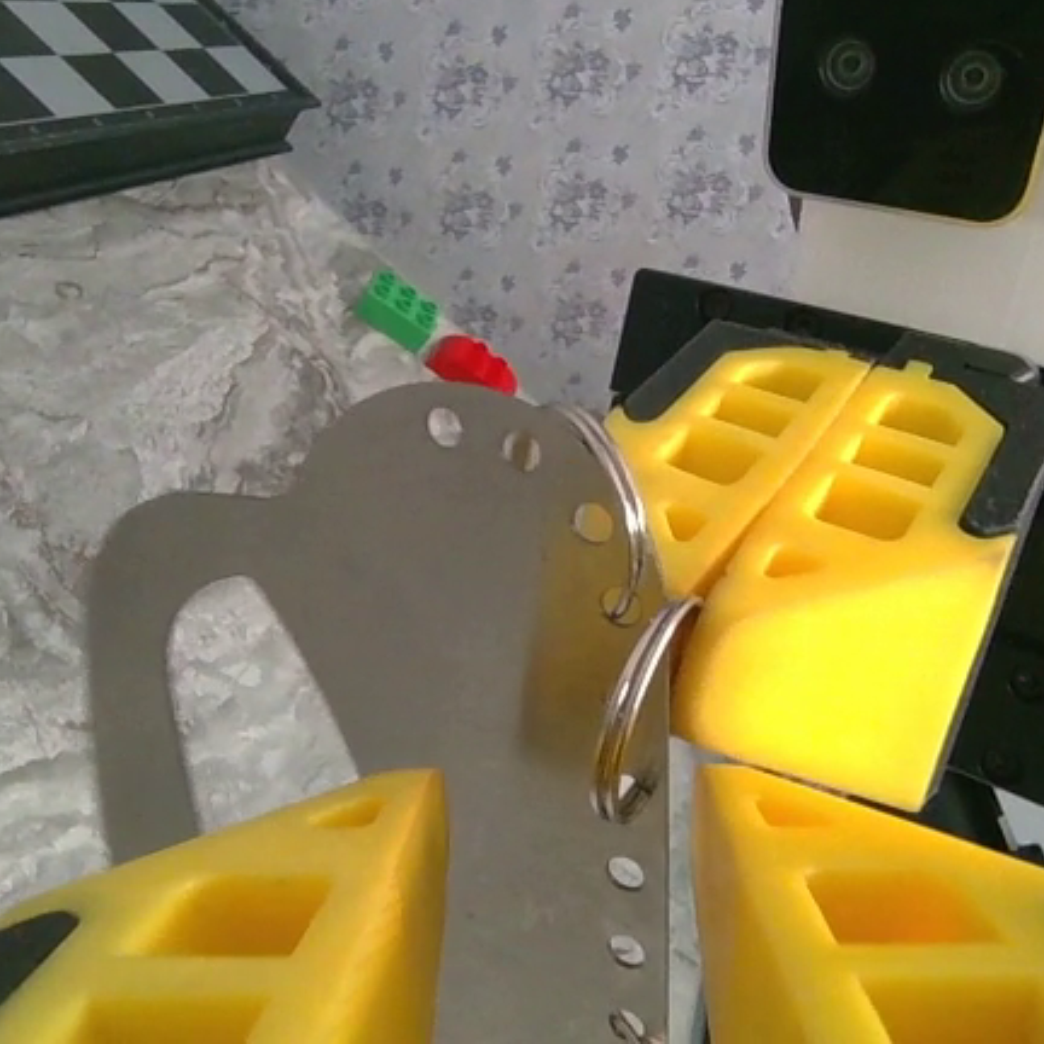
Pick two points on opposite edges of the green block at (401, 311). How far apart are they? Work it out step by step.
Physical span ≈ 4.8 cm
Endpoints: (368, 289), (432, 333)
Apparent span = √((432 - 368)² + (333 - 289)²) = 78 px
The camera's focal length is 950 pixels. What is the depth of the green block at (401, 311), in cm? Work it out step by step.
Depth = focal length × physical span / apparent span = 950 × 4.8 / 78 = 58.5 cm
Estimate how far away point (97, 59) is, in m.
0.507
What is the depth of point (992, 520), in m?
0.104
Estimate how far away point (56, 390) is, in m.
0.409
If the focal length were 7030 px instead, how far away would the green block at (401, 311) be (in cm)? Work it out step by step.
Depth = focal length × physical span / apparent span = 7030 × 4.8 / 78 = 432.6 cm
